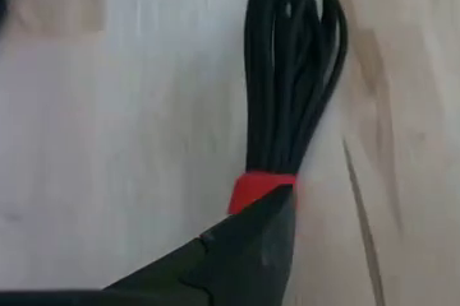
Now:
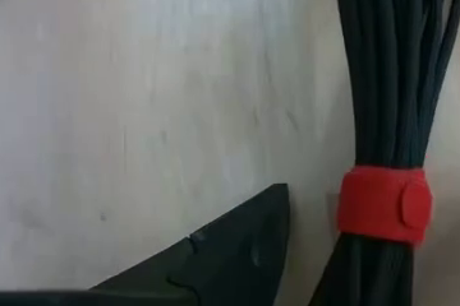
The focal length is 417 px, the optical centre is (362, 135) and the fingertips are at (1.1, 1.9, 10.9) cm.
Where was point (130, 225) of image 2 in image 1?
[89, 221]
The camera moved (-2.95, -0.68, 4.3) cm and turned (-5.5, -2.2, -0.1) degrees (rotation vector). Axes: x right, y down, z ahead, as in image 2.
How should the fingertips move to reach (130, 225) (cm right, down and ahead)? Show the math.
In image 1: (89, 221)
Lens distortion: small
With the camera's turn undone = (89, 221) rotated by (5.5, 2.2, 0.1) degrees = (115, 178)
Disparity in y = 178 - 225 = -47 px
Pixels from centre = 178 - 135 = 43 px
Depth = (focal length × move down - pixels from centre × move ahead) / disparity = (417 × (-0.68) - 43 × 4.3) / (-47) = (-283.56 - 184.9) / (-47) = -468.46 / (-47) = 10.0 cm
Right of the camera = (x - centre x) × depth / focal length = (130 - 362) × 10.0 / 417 = -5.6 cm
Down from the camera = (y - centre y) × depth / focal length = (225 - 135) × 10.0 / 417 = 2.2 cm
Offset = (right, down, depth) - fingertips = (-5.6, 2.2, 10.0) - (1.1, 1.9, 10.9) = (-6.7, 0.3, -0.9) cm
Between the fingers? no
